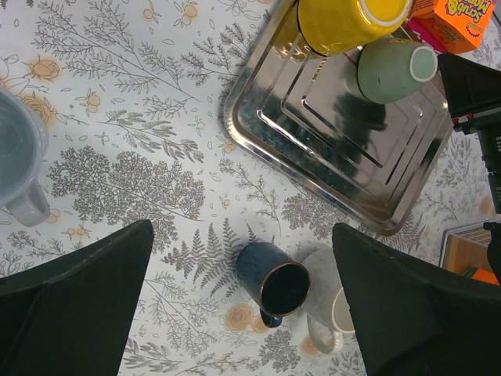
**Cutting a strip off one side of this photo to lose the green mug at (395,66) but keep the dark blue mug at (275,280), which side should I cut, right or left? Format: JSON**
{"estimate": "right"}

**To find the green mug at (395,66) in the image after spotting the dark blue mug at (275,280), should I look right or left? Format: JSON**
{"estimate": "right"}

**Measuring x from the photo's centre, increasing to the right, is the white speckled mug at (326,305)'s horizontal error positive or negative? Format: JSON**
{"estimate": "positive"}

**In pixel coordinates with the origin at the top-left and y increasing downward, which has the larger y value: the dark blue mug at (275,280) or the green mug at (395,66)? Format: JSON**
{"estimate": "the dark blue mug"}

